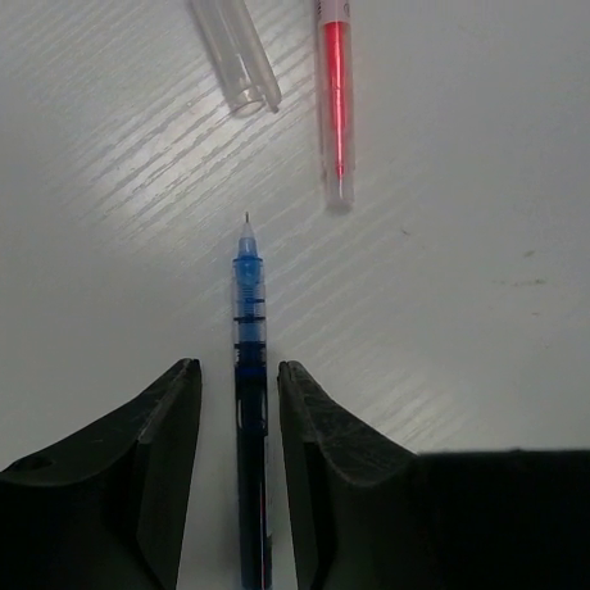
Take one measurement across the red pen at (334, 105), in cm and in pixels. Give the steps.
Real size ≈ 1.0 cm
Endpoints: (318, 106), (351, 105)
Apparent size = sqrt((351 - 318)^2 + (106 - 105)^2) = 33 px
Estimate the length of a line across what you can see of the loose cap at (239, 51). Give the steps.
Real size ≈ 1.6 cm
Endpoints: (211, 63), (260, 43)
Apparent size = sqrt((260 - 211)^2 + (63 - 43)^2) = 53 px
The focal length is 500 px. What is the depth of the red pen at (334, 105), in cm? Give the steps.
Depth = focal length * real size / apparent size = 500 * 1.0 / 33 = 15.2 cm
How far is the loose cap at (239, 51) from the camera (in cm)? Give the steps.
Depth = focal length * real size / apparent size = 500 * 1.6 / 53 = 15.1 cm
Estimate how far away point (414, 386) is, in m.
0.157
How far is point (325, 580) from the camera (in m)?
0.072
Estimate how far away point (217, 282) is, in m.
0.154
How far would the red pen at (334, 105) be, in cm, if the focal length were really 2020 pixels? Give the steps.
Depth = focal length * real size / apparent size = 2020 * 1.0 / 33 = 61.2 cm
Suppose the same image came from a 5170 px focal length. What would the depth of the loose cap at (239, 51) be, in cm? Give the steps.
Depth = focal length * real size / apparent size = 5170 * 1.6 / 53 = 156.1 cm
